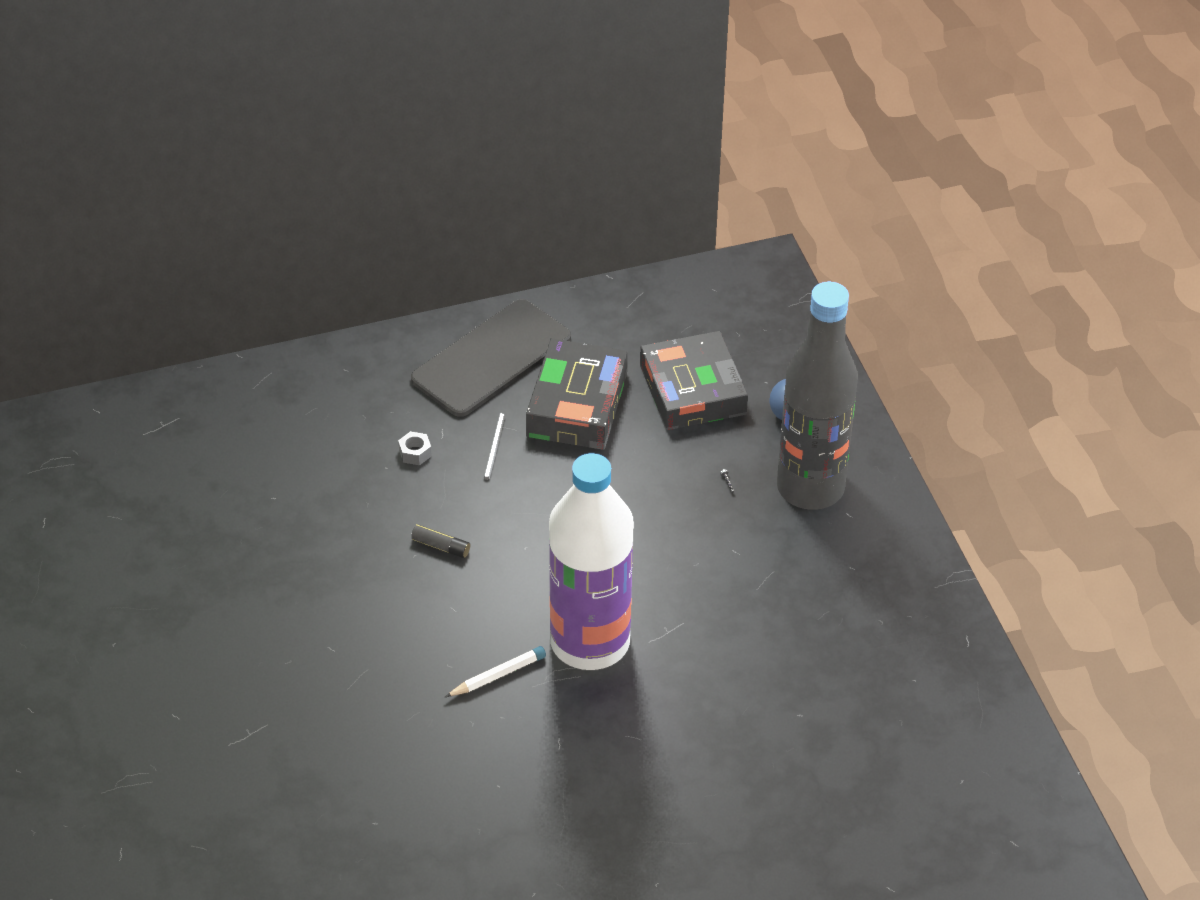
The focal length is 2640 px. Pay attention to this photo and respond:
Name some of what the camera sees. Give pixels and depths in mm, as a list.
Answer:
- bottle (818, 406): 2196 mm
- nut (414, 442): 2333 mm

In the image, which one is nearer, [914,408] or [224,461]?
[224,461]

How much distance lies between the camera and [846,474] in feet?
7.52

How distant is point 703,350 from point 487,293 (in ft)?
1.51

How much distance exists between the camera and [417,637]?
2193 mm

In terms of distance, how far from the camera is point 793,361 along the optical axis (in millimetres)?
2200

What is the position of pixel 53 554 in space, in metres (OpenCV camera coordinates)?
(-0.466, 0.089, 2.250)

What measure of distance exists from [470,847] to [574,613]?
0.21 m

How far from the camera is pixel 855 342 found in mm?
3631

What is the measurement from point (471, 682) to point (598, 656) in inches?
4.17

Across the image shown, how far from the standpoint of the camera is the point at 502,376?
238.5 centimetres

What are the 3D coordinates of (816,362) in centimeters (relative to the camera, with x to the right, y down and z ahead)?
(17.8, -7.2, 217.5)

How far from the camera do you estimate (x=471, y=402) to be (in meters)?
2.36

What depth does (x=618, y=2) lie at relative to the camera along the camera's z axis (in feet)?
8.38

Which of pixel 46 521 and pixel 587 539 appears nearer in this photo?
pixel 587 539

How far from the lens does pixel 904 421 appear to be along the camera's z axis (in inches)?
139.03

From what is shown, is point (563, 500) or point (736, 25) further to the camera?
point (736, 25)

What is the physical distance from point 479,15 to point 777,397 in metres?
0.49
